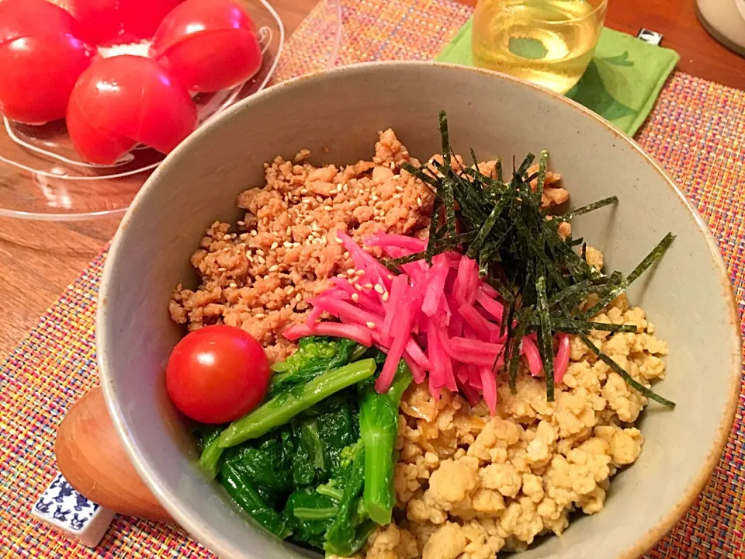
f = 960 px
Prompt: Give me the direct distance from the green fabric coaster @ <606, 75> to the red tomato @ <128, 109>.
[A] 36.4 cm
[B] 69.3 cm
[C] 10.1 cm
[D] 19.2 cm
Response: [D]

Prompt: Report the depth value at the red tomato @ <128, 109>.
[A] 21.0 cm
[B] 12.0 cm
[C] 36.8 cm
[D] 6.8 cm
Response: [C]

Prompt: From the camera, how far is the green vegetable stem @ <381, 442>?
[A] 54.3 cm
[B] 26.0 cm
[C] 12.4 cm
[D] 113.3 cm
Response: [B]

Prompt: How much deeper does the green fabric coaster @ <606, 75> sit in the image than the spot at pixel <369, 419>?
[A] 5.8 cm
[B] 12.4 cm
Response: [B]

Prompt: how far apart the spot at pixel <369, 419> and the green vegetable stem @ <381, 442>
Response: 0.9 cm

